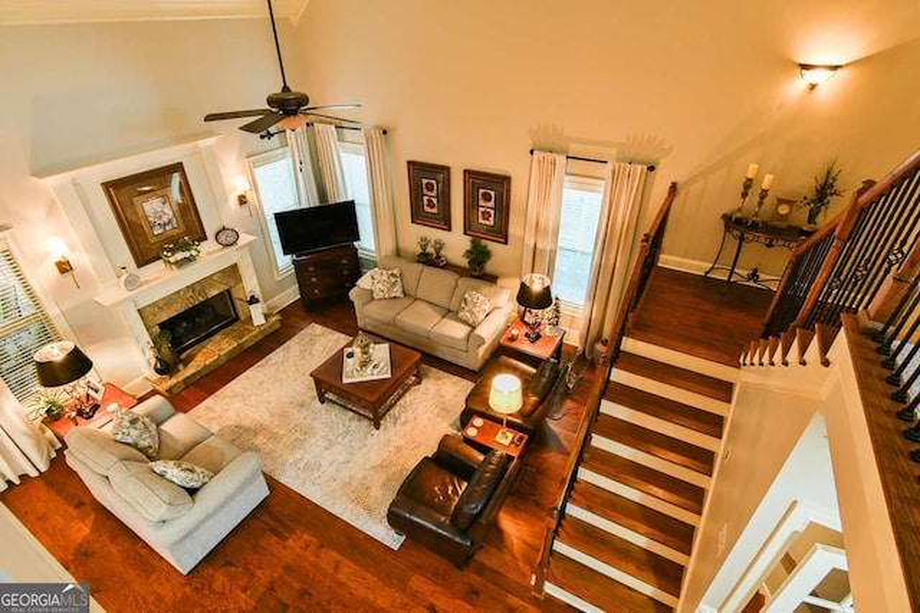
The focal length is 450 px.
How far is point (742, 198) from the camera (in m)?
4.211
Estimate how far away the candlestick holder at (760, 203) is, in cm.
429.3
